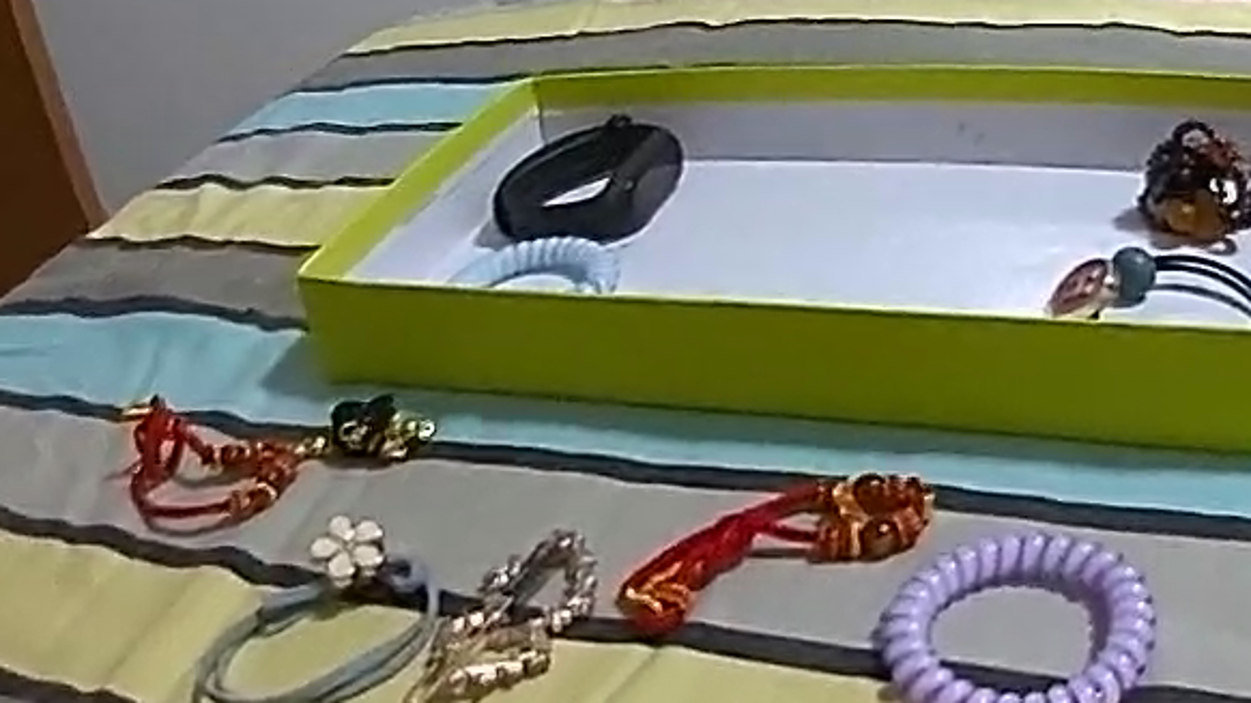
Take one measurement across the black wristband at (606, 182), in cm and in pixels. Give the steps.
Real span ≈ 6.5 cm
Opposite edges: (494, 225), (683, 153)
Span in pixels = √((683 - 494)² + (225 - 153)²) = 202 px
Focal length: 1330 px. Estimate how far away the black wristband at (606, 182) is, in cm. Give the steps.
Distance from the camera = focal length × real span / span in pixels = 1330 × 6.5 / 202 = 42.8 cm
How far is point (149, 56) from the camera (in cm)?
137.5
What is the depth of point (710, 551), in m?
0.278
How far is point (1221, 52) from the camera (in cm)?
48.4
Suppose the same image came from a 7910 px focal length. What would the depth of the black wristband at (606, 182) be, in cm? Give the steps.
Distance from the camera = focal length × real span / span in pixels = 7910 × 6.5 / 202 = 254.5 cm
